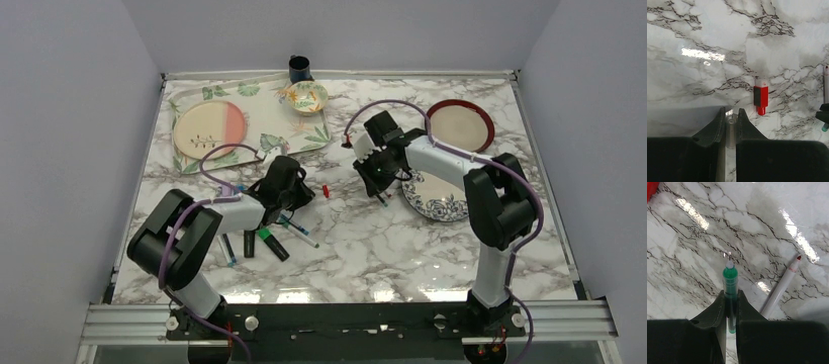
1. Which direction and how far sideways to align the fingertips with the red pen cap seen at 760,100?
Just about 2.9 cm right.
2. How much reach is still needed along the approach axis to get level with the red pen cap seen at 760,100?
About 1.7 cm along the axis.
